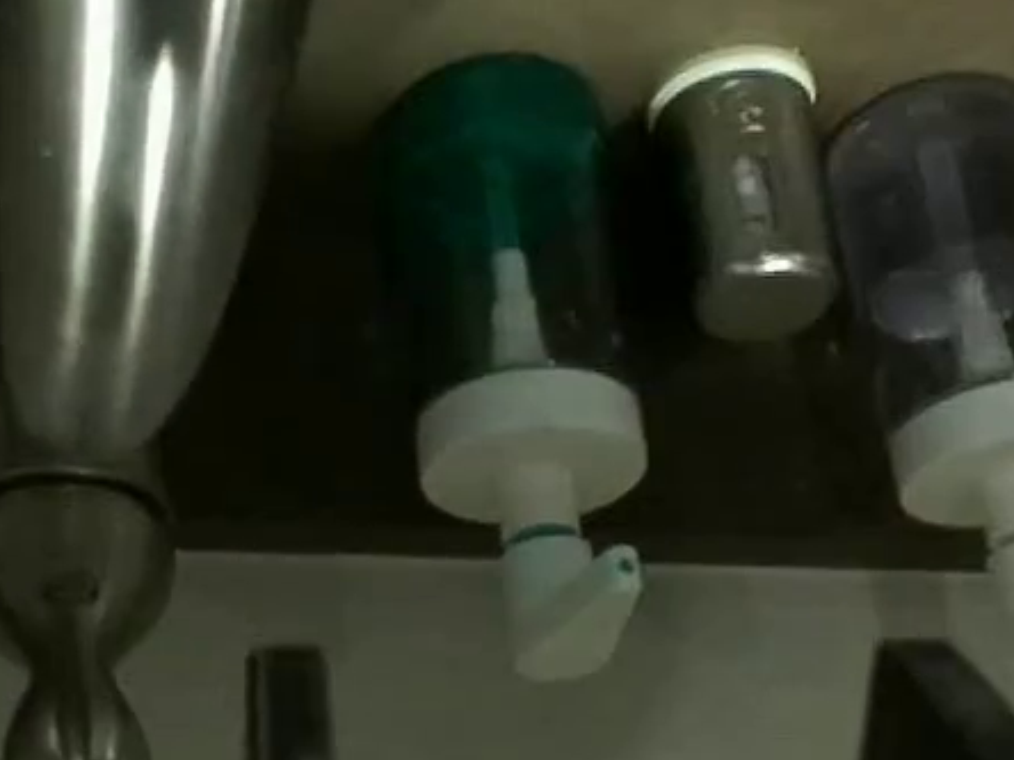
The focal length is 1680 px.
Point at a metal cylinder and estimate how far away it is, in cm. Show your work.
Location: (754, 206)
Endpoints: (724, 48), (758, 340)
Apparent span = sqrt((758 - 724)**2 + (340 - 48)**2) = 294 px
Physical span ~ 8.2 cm
Distance = focal length * physical span / apparent span = 1680 * 8.2 / 294 = 46.9 cm
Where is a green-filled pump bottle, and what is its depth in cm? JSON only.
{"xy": [492, 158], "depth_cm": 46.3}
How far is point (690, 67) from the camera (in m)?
0.47
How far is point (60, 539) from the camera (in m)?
0.37
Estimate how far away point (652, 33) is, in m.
0.46
